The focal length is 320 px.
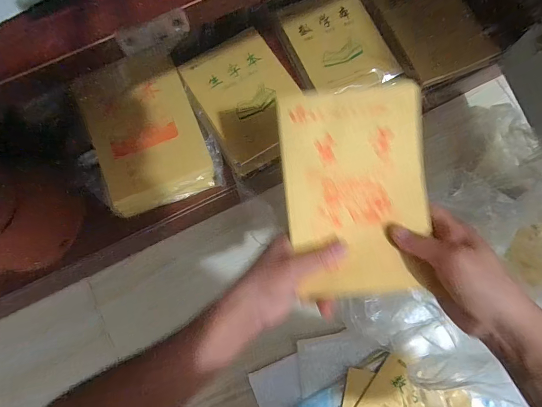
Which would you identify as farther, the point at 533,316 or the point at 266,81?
the point at 266,81

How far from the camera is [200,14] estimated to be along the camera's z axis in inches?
17.41

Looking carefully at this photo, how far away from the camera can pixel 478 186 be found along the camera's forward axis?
41.7 centimetres

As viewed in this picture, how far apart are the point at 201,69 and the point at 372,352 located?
482 mm

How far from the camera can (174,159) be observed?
42.5 cm

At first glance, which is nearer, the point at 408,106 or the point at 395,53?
the point at 408,106

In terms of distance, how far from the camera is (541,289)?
0.46 metres

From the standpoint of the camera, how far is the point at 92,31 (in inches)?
14.91

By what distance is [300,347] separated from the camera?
0.49 meters

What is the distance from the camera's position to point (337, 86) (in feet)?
1.54

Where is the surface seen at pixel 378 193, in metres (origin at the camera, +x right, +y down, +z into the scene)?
(0.103, -0.009, 0.308)

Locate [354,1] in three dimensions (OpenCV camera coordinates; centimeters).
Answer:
(12.9, -31.4, 50.4)

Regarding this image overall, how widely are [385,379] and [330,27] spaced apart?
0.54 meters

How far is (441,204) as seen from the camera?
44.0cm

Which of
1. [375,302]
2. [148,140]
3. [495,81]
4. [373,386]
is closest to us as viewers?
[375,302]

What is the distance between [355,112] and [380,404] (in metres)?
0.42

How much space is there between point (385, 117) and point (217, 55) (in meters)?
0.28

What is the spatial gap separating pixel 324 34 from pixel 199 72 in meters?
0.20

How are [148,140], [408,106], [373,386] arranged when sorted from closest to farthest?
[408,106]
[148,140]
[373,386]

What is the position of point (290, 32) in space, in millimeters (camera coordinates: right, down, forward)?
(30, -259, 490)

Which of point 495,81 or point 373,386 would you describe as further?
point 495,81

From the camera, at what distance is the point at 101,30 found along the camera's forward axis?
387mm

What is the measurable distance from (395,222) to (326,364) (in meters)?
0.29
